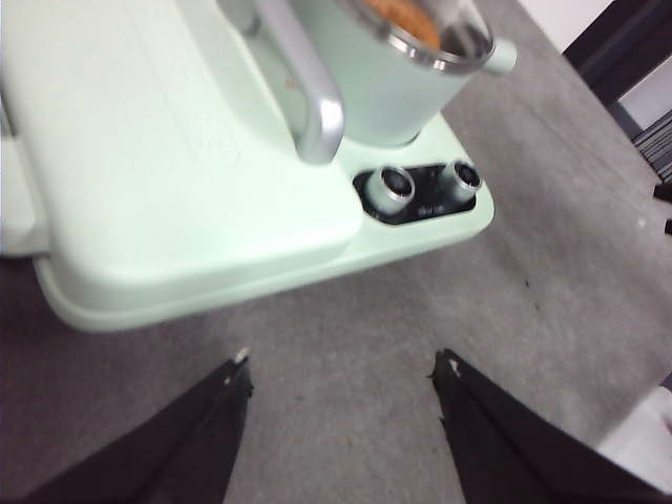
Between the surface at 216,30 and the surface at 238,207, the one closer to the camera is the surface at 238,207.
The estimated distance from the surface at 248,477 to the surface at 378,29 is 10.9 in.
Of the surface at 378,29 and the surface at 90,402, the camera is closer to the surface at 90,402.
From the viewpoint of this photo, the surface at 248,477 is 10.5 in away.
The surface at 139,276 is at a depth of 8.1 in.
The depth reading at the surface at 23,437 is 8.9 in.
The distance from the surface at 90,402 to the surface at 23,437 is 1.3 in.
